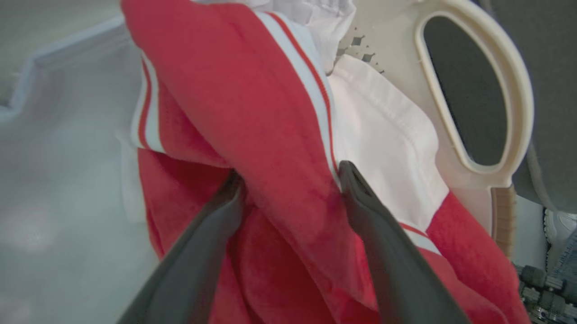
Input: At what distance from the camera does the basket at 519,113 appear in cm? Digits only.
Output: 10.4
